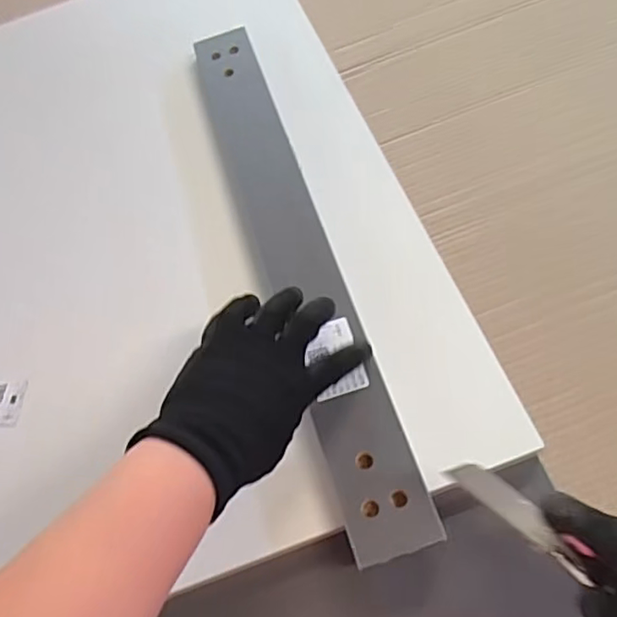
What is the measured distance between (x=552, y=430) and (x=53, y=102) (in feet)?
2.188

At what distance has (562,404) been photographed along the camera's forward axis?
47.8 cm

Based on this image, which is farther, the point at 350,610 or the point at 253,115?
the point at 253,115

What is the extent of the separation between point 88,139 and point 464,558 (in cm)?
63.0

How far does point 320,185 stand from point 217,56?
20.5 centimetres

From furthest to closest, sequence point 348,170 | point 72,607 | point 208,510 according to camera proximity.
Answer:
point 348,170 → point 208,510 → point 72,607

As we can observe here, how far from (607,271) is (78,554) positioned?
1.516ft

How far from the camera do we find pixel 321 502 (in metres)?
0.410

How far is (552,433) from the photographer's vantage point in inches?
18.57

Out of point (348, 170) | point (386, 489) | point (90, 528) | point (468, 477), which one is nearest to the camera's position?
point (90, 528)

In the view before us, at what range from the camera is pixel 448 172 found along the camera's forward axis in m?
0.581

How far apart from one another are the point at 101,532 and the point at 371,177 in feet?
1.254

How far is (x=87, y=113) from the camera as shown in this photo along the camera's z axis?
73.6cm

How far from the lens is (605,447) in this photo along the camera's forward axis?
466 mm

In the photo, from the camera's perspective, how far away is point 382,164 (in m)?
0.537

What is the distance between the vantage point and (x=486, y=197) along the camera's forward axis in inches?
22.28

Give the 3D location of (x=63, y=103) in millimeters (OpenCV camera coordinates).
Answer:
(-302, -253, 726)

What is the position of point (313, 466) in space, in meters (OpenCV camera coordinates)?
(0.004, 0.113, 0.421)

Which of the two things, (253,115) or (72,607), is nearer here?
(72,607)

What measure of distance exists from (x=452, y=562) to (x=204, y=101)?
48.1 centimetres

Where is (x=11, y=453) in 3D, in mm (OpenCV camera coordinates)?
(-236, 115, 466)

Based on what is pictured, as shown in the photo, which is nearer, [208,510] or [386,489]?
[208,510]

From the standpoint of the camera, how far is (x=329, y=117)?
0.564 metres
